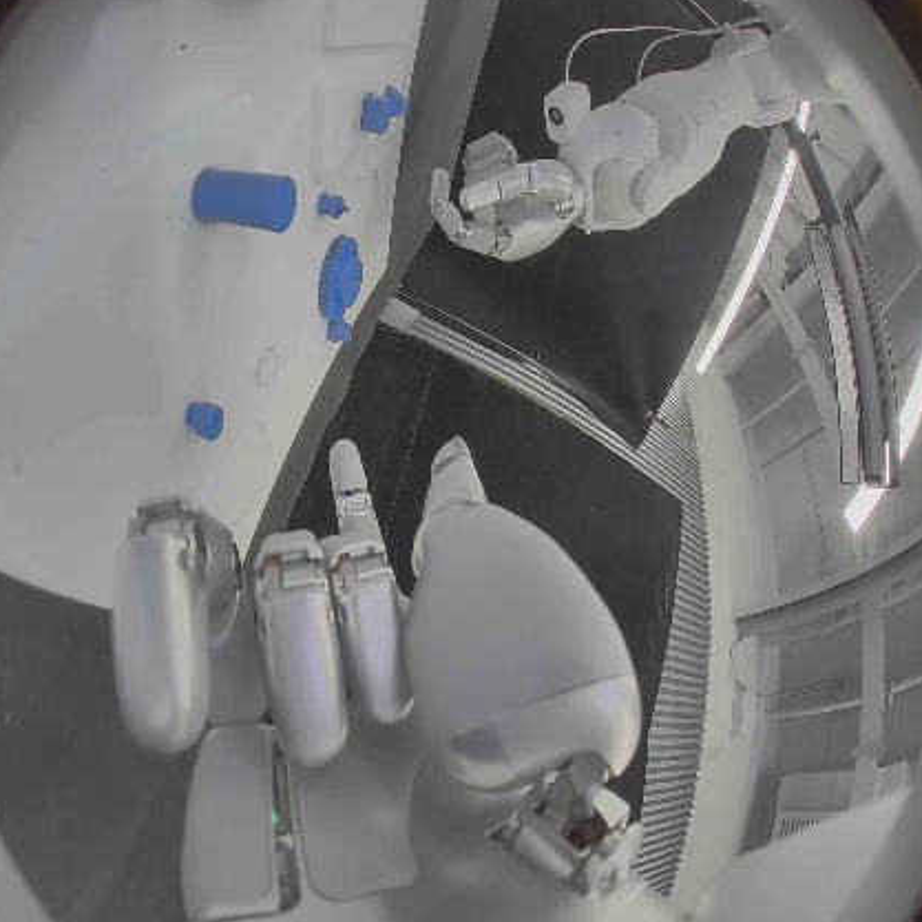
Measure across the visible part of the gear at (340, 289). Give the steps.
Actual size ≈ 7.7 cm
Opposite edges: (340, 237), (340, 341)
Size in pixels = 341 − 237 = 104 px
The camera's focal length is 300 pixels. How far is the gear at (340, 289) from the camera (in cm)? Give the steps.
Distance = focal length × actual size / size in pixels = 300 × 7.7 / 104 = 22.2 cm
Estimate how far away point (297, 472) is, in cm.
30.5
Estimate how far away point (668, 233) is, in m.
0.600
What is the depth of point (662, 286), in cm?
69.2
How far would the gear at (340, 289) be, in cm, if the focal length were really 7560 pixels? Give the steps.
Distance = focal length × actual size / size in pixels = 7560 × 7.7 / 104 = 559.7 cm
